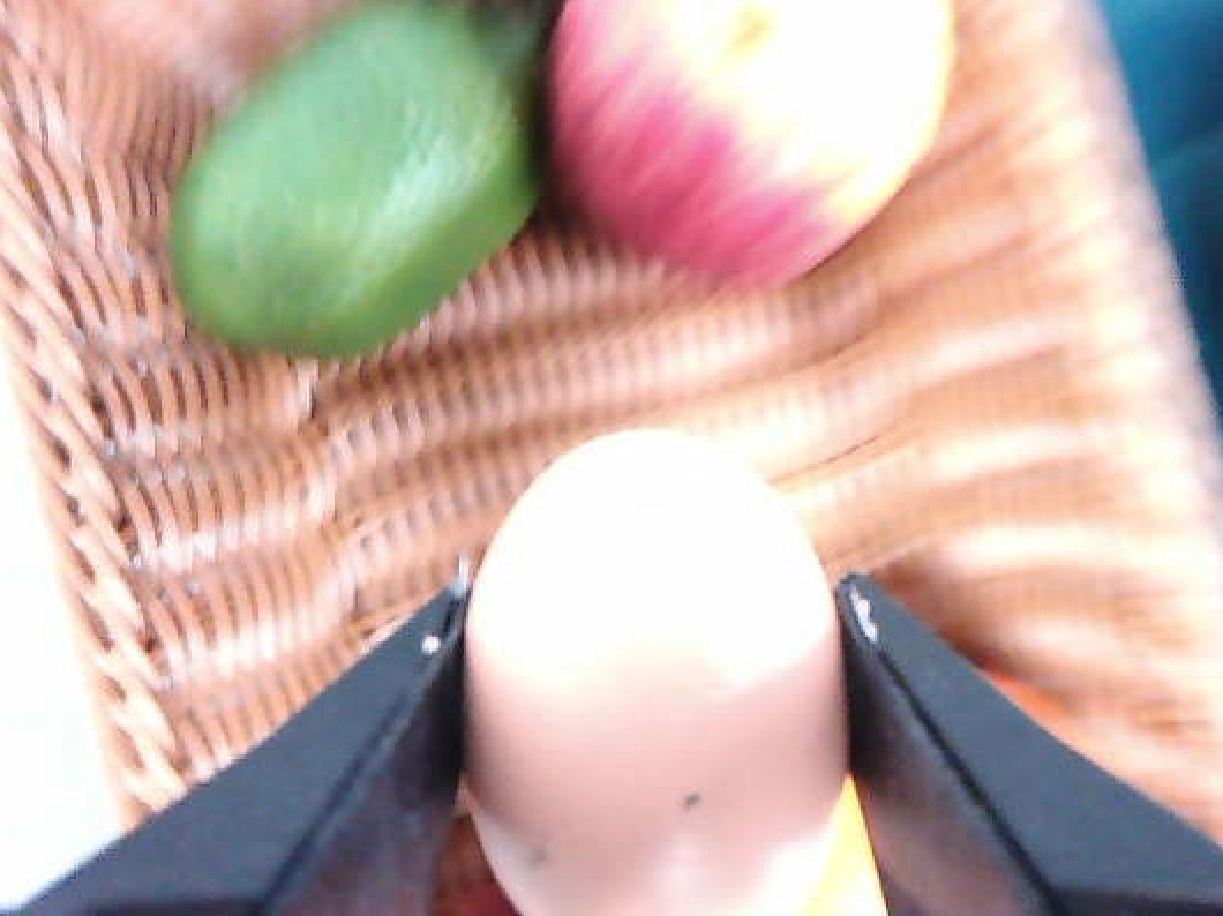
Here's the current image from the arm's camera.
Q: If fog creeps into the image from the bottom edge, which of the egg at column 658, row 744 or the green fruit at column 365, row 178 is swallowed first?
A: the egg
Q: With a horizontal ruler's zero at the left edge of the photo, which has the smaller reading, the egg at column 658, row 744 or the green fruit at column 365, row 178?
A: the green fruit
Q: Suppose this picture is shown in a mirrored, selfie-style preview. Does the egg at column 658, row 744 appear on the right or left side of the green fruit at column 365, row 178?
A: left
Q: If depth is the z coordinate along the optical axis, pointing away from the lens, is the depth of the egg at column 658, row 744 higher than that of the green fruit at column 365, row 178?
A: no
